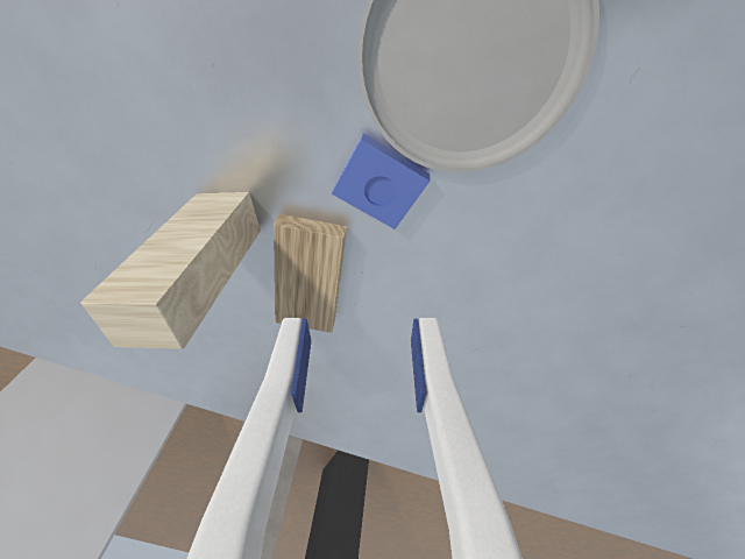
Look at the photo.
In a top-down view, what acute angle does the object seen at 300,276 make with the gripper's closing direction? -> 81°
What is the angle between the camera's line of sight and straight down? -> 39°
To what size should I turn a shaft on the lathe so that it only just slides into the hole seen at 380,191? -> 0.028 m
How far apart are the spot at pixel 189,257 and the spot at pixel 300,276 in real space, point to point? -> 0.128 m
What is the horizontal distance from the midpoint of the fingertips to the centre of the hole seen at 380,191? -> 0.050 m
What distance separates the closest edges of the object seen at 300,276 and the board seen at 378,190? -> 0.030 m
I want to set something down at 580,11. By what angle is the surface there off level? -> 29°
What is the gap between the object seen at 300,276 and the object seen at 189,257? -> 0.019 m
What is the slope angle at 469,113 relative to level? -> 0°
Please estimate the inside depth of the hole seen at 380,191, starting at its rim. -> 0.004 m
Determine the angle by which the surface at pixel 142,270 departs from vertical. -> 0°
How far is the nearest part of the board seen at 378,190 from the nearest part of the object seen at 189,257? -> 0.081 m
